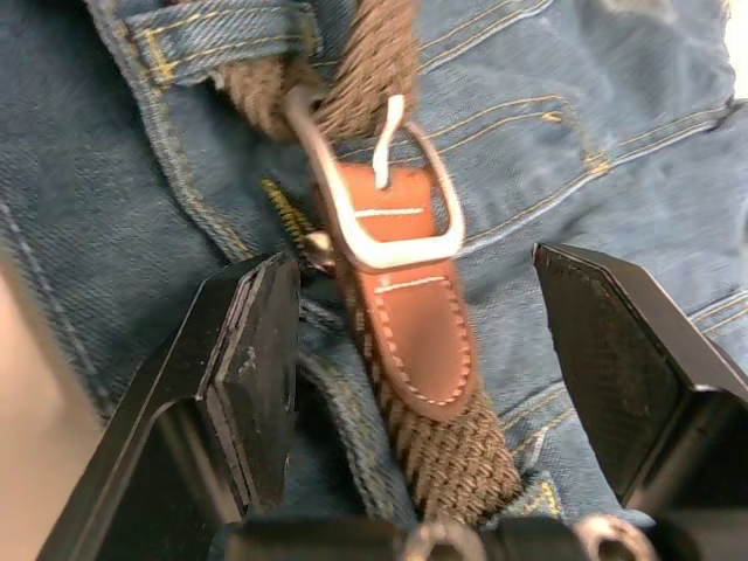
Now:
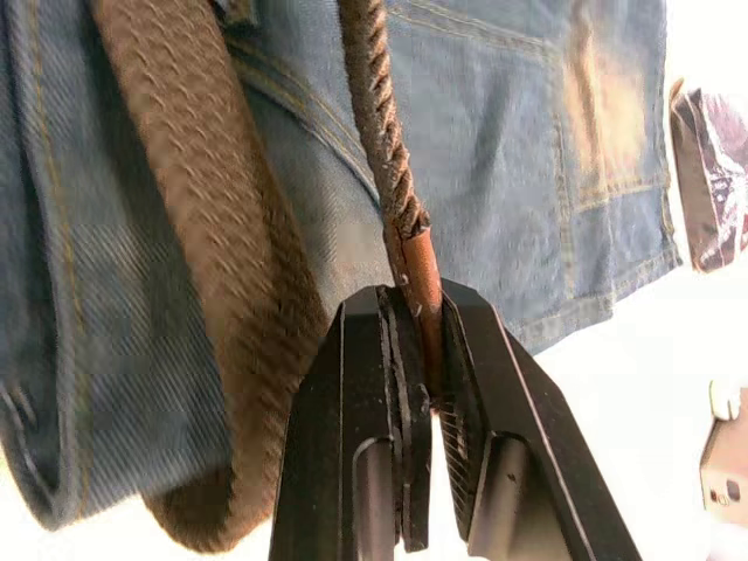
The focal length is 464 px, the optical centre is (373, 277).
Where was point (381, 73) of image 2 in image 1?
moved
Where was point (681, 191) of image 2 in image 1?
out of view
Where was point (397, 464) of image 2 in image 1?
on the gripper
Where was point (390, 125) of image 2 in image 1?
moved
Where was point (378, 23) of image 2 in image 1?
moved
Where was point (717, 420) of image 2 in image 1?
out of view
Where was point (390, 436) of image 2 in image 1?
on the gripper
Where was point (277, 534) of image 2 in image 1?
on the gripper
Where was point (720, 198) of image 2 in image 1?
out of view
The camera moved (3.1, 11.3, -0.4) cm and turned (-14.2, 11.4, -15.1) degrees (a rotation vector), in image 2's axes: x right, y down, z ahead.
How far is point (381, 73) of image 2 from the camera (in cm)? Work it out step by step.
In image 1: it moved, so can't triangulate
Depth by eye ≈ 7.4 cm
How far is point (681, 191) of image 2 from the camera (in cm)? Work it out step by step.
In image 1: out of view, so can't triangulate
Depth by eye ≈ 46.8 cm
